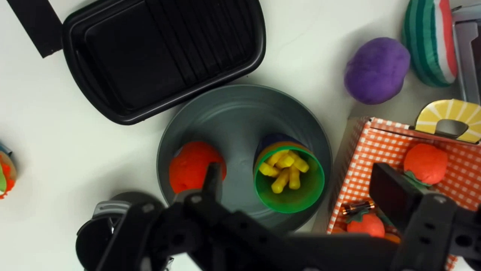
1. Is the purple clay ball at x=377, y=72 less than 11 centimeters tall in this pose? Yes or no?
Yes.
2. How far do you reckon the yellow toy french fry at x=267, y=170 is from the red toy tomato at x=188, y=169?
Approximately 10.0 centimeters.
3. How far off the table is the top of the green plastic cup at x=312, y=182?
Approximately 11.6 centimeters.
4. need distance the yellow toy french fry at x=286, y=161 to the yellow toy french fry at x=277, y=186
Approximately 3.7 centimeters.
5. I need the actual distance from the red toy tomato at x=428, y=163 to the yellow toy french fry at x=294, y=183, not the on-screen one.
Approximately 18.9 centimeters.
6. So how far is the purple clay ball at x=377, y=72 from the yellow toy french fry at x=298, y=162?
Approximately 14.2 centimeters.
